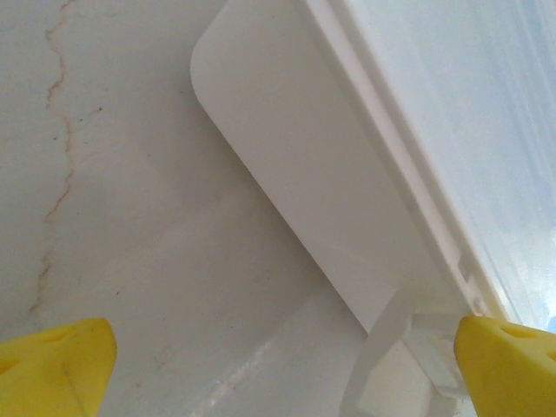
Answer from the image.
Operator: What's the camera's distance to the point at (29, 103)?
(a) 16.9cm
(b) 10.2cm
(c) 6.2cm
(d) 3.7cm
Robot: (b)
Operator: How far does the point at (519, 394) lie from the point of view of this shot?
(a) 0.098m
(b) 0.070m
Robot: (b)
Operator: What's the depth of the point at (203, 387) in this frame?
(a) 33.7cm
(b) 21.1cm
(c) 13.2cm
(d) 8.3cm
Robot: (c)
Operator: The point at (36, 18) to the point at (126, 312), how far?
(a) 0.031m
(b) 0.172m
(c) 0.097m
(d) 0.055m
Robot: (c)
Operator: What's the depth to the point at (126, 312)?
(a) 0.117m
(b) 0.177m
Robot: (a)
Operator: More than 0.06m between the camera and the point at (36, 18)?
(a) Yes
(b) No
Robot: (a)
